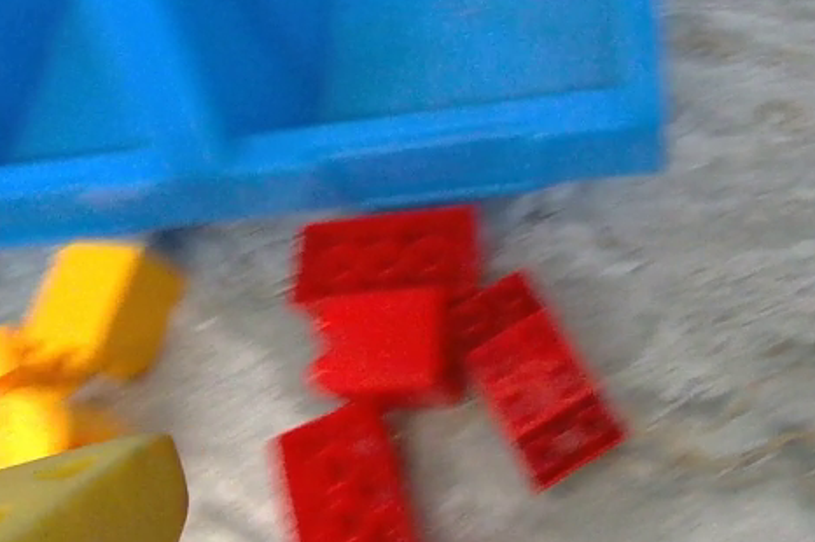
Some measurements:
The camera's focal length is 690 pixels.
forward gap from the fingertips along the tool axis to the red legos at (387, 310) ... 11 cm
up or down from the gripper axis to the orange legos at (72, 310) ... down
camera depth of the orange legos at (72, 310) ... 24 cm
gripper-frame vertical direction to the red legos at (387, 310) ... down
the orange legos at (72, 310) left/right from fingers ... left 15 cm
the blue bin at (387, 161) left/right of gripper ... left
